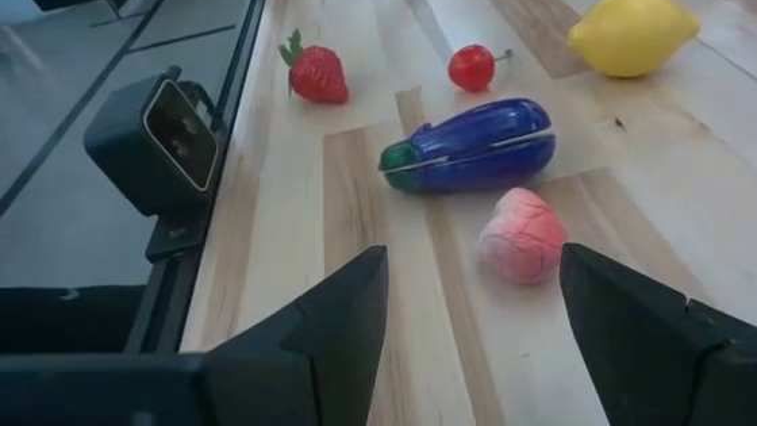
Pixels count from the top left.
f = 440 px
For the TCP to aim directly at the strawberry seen at 316,80, the required in-plane correction is 78 mm left and 23 mm up.
In the gripper's frame, the cherry seen at 473,61 sits relative to its pointing line, up or down, at 35 mm up.
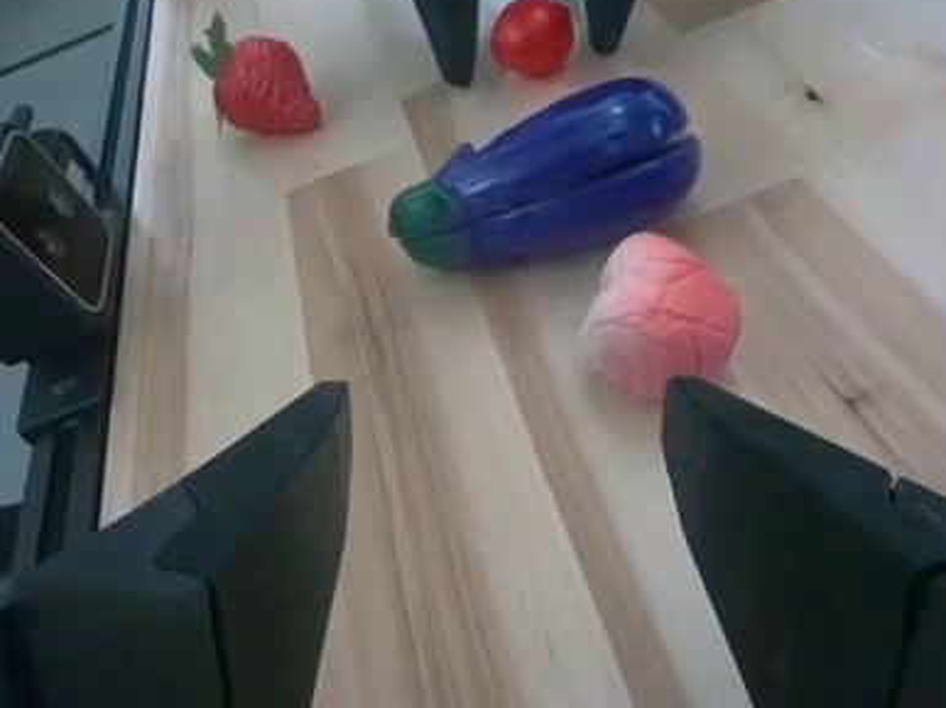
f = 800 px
For the TCP to aim directly at the strawberry seen at 265,104, the required in-plane correction is 66 mm left and 15 mm up.
In the gripper's frame, the purple eggplant seen at 582,177 sits relative to its pointing line, up or down, at 13 mm up.
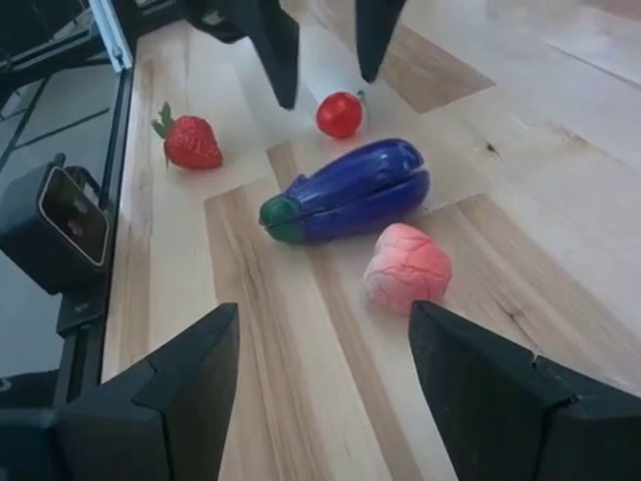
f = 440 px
For the TCP to aim directly at the purple eggplant seen at 358,195, the required in-plane correction is 19 mm right and 12 mm up.
In the gripper's frame, the strawberry seen at 192,151 sits relative to its pointing line, up or down, at 15 mm up.
